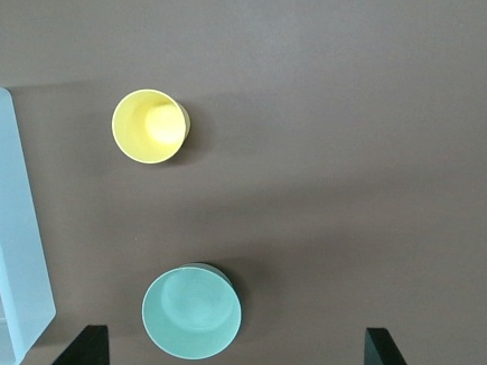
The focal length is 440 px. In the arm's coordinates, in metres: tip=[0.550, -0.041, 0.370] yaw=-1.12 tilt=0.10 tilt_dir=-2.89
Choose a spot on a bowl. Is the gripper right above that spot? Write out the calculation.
Bowl: pixel (193, 314)
Where the gripper would land: (264, 164)
Error right in the picture: about -0.095 m
Error up in the picture: about -0.189 m
Picture right, in the arm's axes = (cos(yaw), sin(yaw)) = (cos(-1.12), sin(-1.12)) = (0.436, -0.900)
Picture up, in the arm's axes = (-sin(yaw), cos(yaw)) = (0.900, 0.436)
Move = error right * picture right + error up * picture up = -0.095 * (0.436, -0.900) + (-0.189) * (0.900, 0.436) = (-0.212, 0.003) m
Target = tip + move = (0.550, -0.041) + (-0.212, 0.003) = (0.338, -0.038) m
Length of the move = sqrt((-0.212)^2 + 0.003^2) = 0.212 m
Lined up (within 0.02 m)? 0.212 >= 0.02, so no
